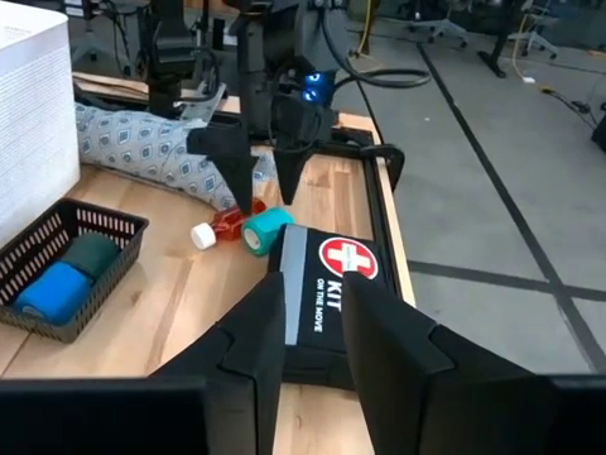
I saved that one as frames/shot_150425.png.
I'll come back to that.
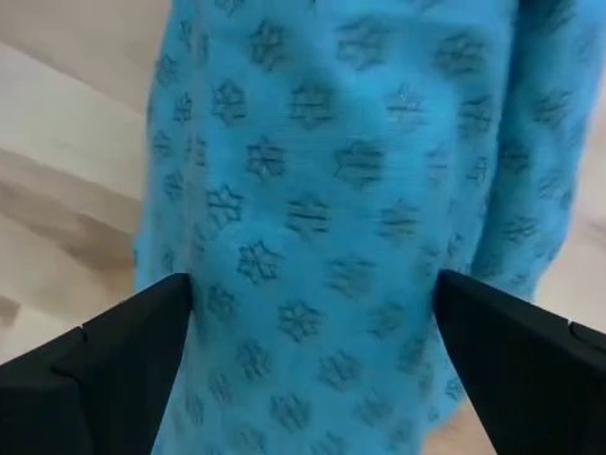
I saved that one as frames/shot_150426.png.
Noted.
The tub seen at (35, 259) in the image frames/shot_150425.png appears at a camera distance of 43 centimetres.
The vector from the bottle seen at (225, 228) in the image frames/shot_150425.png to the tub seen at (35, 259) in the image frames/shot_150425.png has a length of 21 centimetres.
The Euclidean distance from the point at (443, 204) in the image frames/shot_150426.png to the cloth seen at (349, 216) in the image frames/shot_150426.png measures 2 centimetres.
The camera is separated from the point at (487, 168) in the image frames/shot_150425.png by 263 centimetres.
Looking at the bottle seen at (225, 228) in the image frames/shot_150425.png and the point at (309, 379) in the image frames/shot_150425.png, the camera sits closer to the point at (309, 379) in the image frames/shot_150425.png.
